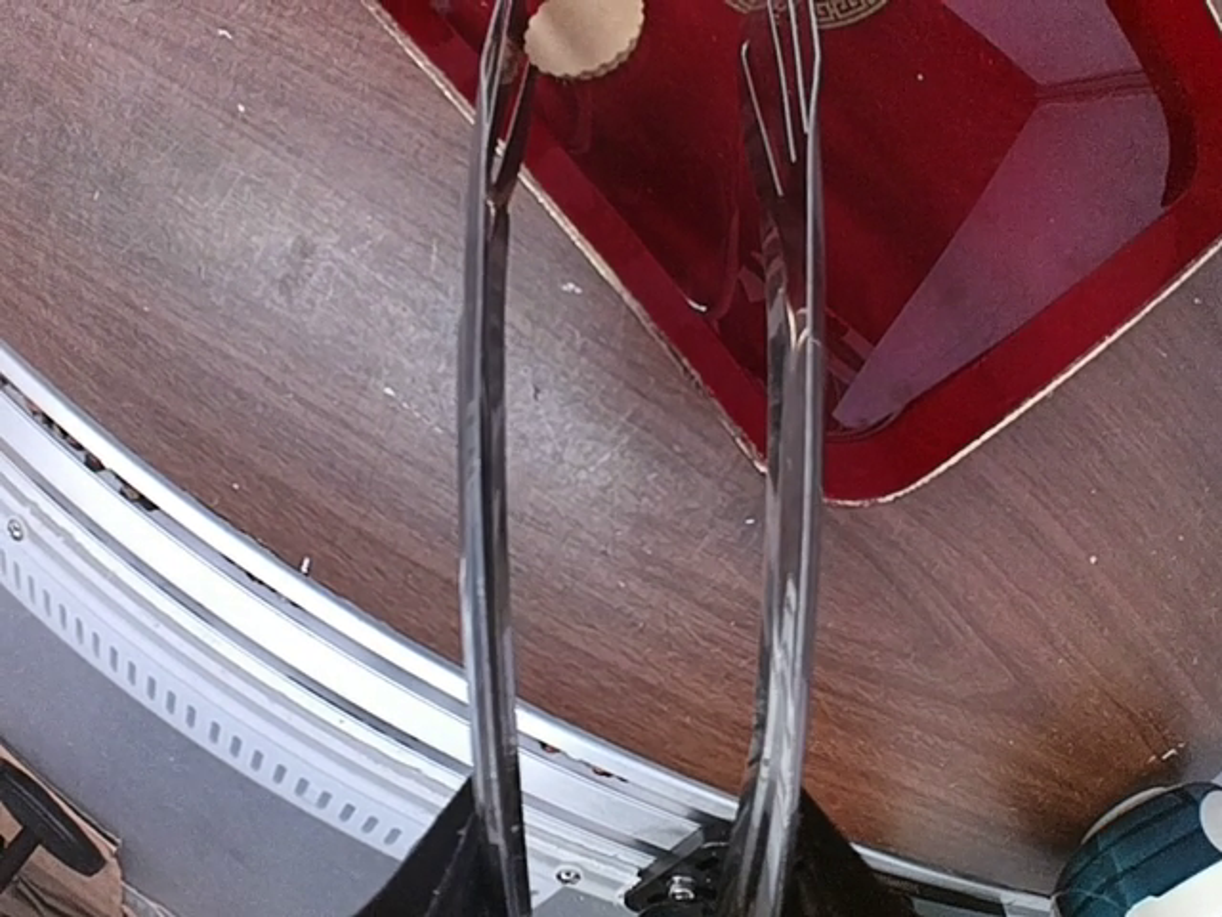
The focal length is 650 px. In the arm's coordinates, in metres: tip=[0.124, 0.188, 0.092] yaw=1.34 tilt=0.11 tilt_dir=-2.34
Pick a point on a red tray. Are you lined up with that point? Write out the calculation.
Red tray: at (1024, 151)
Where the gripper would land: (658, 546)
Gap right in the picture ≈ 0.091 m
Gap up in the picture ≈ 0.107 m
Picture right, in the arm's axes = (cos(yaw), sin(yaw)) = (cos(1.34), sin(1.34)) = (0.229, 0.973)
Picture up, in the arm's axes = (-sin(yaw), cos(yaw)) = (-0.973, 0.229)
Move = gap right × picture right + gap up × picture up = 0.091 × (0.229, 0.973) + 0.107 × (-0.973, 0.229) = (-0.083, 0.113) m
Target = tip + move = (0.124, 0.188) + (-0.083, 0.113) = (0.041, 0.301) m
Distance to move = √((-0.083)² + 0.113²) = 0.140 m
Lined up (within 0.02 m)? 0.140 ≥ 0.02, so no
